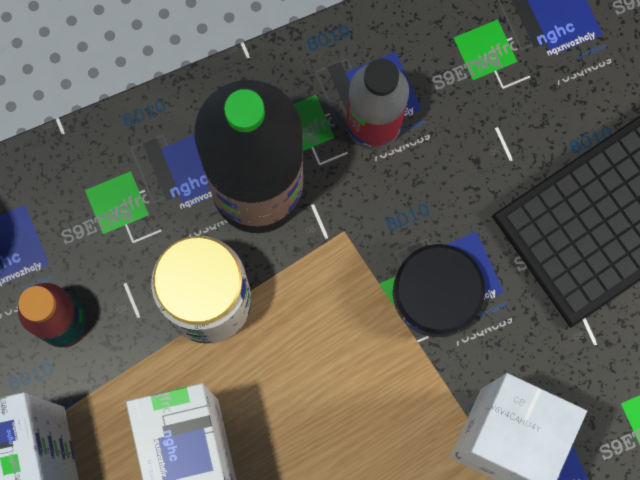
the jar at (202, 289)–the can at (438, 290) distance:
0.8 ft
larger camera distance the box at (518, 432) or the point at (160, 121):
the point at (160, 121)
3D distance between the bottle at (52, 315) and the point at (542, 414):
1.4 ft
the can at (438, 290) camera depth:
4.7 ft
